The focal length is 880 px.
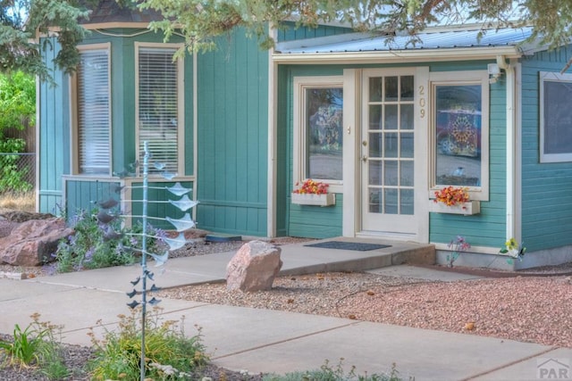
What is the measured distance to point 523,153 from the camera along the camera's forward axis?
11.0 m

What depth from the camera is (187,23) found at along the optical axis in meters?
8.52

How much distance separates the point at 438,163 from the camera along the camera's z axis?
11422mm

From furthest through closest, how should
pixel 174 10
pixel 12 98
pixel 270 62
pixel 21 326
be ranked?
pixel 12 98 → pixel 270 62 → pixel 174 10 → pixel 21 326

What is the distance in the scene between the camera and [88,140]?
1341cm

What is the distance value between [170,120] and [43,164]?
2.82 metres

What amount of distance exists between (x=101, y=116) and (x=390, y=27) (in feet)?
18.7

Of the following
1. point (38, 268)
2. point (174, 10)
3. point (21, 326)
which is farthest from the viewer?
point (38, 268)

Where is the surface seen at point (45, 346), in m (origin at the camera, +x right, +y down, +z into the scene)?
(-1.60, 1.04, 5.88)

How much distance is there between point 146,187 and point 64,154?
8.94 m

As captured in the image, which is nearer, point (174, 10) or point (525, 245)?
point (174, 10)

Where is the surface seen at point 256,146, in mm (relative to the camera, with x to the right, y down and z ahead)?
(-433, -634, 12805)

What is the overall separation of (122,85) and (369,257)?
4.66 meters

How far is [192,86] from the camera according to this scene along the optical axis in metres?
13.3

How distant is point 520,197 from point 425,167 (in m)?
1.27

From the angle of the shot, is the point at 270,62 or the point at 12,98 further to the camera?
the point at 12,98

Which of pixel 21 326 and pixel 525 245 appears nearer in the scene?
pixel 21 326

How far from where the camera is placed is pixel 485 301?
25.7ft

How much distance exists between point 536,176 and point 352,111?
2.58 meters

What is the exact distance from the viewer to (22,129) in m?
21.1

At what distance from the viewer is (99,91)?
13.2 metres

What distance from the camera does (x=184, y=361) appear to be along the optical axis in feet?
18.4

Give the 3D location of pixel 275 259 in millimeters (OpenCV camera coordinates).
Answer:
(-99, 660, 8484)
